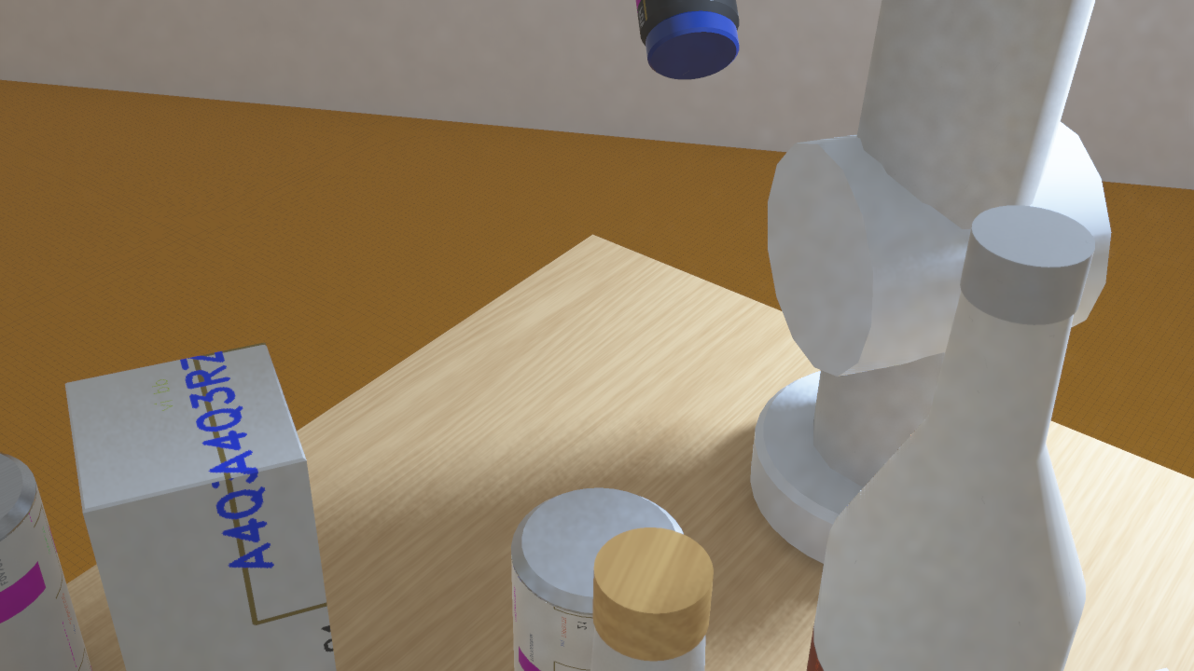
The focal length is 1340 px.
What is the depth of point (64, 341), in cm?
204.1
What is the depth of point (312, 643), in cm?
46.3
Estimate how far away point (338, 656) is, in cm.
60.9
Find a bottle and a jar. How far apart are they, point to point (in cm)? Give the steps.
Bottle: pixel (971, 483), depth ≈ 36.2 cm
Jar: pixel (688, 35), depth ≈ 81.3 cm
Gap across the image ≈ 22.6 cm
Depth gap = 81.3 − 36.2 = 45.1 cm
Total distance = √(gap across the image² + depth gap²) = √(22.6² + 45.1²) = 50.4 cm
